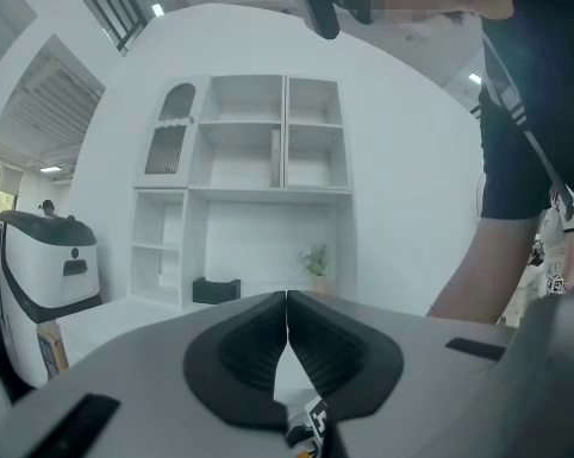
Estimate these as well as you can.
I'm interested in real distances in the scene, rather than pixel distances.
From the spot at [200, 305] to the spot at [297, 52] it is 1810 mm.
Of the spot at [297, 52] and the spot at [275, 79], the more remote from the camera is the spot at [297, 52].
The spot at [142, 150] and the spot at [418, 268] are 1662 mm apart.
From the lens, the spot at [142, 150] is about 661 mm away.
